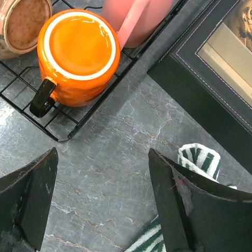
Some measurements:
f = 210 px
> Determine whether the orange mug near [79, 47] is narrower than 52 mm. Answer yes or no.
No.
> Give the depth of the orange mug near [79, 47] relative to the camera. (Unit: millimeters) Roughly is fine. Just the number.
202
